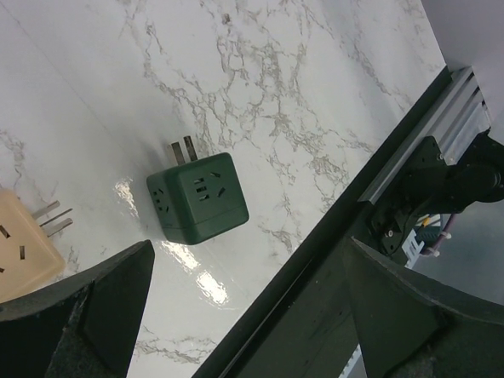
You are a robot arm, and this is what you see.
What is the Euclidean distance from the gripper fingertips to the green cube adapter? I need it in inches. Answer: approx. 3.9 inches
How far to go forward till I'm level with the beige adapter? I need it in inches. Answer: approx. 0.6 inches
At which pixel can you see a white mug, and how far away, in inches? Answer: This image doesn't seem to have a white mug in it.
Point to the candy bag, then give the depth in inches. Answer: I can't find the candy bag in this picture.
